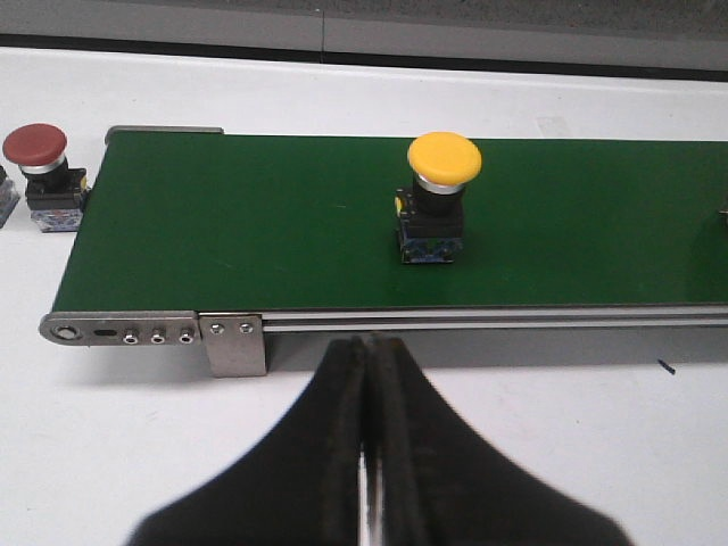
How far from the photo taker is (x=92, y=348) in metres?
0.360

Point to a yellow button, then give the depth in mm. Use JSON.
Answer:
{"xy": [443, 197], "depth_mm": 296}

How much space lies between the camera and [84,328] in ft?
0.974

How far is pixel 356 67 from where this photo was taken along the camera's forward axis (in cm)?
58.7

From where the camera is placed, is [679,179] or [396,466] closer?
[396,466]

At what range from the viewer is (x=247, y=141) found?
395 millimetres

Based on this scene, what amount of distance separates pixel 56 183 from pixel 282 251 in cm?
17.8

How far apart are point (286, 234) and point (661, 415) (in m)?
0.266

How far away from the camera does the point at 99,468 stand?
0.313 metres

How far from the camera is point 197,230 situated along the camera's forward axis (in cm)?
33.9

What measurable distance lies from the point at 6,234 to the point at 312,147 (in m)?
0.235

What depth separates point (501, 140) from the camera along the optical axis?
1.365 feet

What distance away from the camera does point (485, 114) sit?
0.554m

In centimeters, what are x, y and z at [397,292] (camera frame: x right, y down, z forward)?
(1.9, 2.6, 31.9)

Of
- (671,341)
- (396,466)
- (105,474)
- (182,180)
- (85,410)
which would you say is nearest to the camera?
(396,466)

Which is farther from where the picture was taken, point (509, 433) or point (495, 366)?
point (495, 366)

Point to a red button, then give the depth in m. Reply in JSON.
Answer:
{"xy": [42, 171], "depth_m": 0.372}

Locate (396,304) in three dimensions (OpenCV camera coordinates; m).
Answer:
(0.018, 0.032, 0.315)

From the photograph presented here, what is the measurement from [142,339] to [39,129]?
176 millimetres
